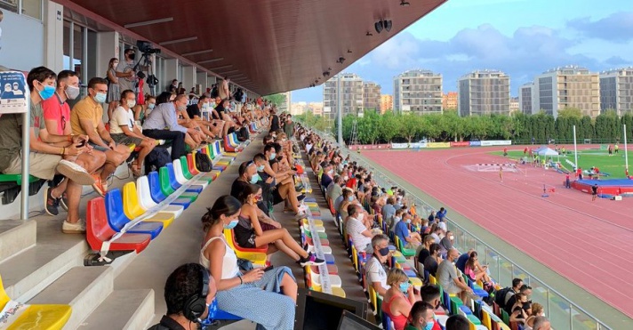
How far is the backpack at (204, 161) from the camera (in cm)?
693.0
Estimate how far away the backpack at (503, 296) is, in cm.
798.8
